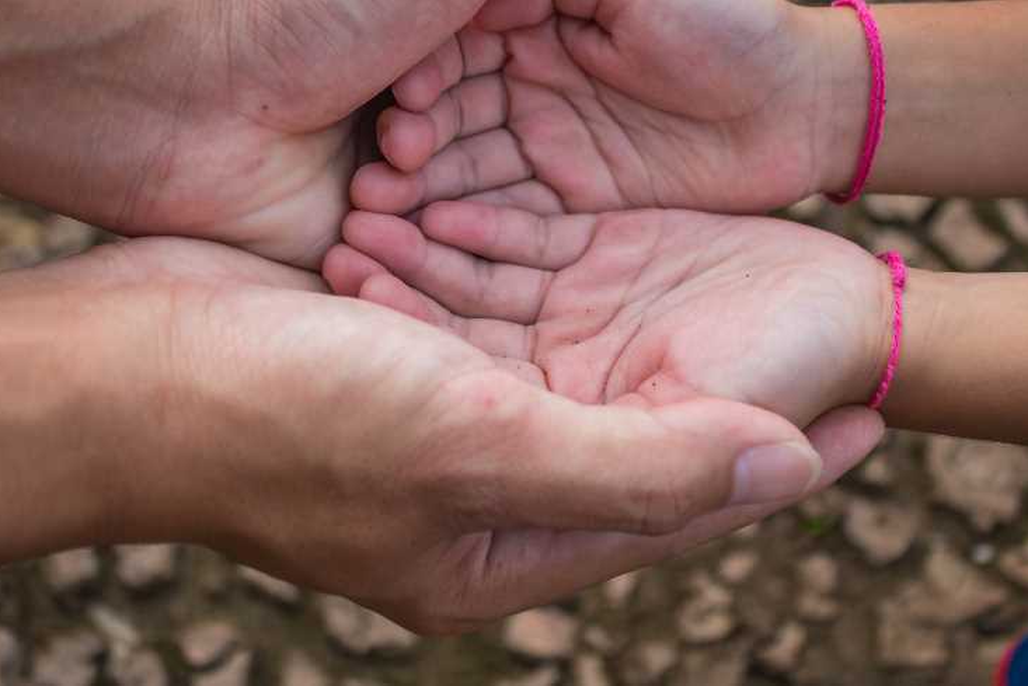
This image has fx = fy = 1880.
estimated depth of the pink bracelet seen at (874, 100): 46.5 cm
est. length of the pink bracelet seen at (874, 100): 4.8 cm
